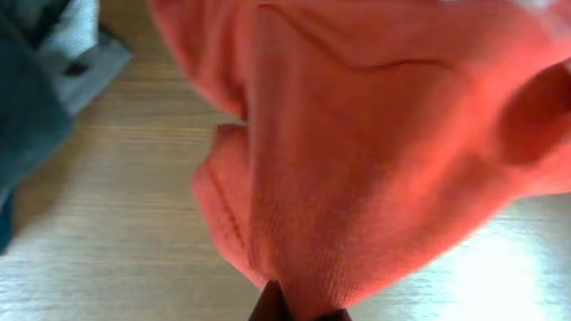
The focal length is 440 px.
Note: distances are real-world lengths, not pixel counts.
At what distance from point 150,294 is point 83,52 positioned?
0.560 ft

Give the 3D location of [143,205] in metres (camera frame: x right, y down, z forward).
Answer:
(-0.091, 0.029, 0.288)

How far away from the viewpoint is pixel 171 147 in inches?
10.92

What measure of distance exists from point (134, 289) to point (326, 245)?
0.788 ft

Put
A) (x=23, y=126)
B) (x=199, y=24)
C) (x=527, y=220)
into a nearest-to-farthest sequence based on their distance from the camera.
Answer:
(x=23, y=126) < (x=199, y=24) < (x=527, y=220)

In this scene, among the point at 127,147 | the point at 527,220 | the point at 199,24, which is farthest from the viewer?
the point at 527,220

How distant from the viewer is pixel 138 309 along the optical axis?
0.31m

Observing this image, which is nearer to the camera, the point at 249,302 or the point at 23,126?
the point at 23,126

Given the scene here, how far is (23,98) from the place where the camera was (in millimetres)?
191

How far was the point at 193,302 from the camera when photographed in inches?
12.22

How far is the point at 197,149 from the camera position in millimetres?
278

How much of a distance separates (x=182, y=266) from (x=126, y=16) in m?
0.17

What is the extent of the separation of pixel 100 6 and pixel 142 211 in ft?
0.42

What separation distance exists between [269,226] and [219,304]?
226mm

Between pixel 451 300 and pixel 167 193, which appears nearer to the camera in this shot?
pixel 167 193

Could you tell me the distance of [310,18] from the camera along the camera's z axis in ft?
0.59

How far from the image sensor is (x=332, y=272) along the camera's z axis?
0.10 metres

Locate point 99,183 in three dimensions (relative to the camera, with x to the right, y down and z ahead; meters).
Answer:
(-0.118, 0.015, 0.283)

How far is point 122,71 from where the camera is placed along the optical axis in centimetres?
26.2

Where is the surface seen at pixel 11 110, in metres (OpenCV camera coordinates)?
(-0.117, -0.022, 0.189)

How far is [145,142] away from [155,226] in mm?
57

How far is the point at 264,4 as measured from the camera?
196mm

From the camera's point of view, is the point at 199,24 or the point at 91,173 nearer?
the point at 199,24
